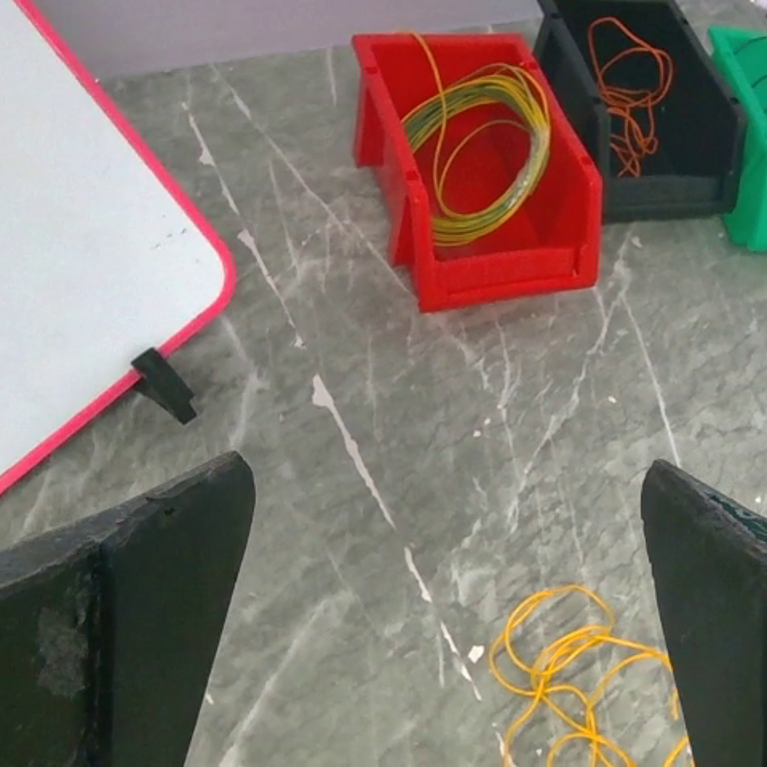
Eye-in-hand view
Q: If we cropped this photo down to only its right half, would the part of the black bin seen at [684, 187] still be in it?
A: yes
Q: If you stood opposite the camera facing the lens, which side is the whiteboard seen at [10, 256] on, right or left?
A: right
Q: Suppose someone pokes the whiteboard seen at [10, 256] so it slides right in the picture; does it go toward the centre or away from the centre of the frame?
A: toward the centre
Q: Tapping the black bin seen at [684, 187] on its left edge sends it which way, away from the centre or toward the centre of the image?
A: away from the centre
